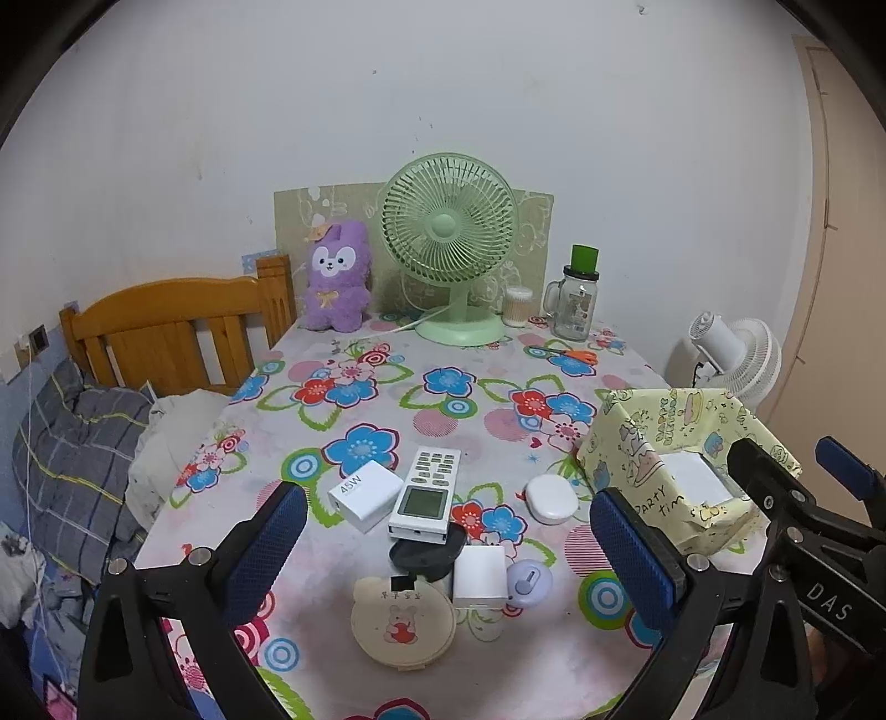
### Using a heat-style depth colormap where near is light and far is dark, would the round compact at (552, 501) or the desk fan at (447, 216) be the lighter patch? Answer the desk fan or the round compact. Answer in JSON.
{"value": "the round compact"}

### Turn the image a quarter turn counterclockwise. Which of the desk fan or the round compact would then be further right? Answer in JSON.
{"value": "the round compact"}

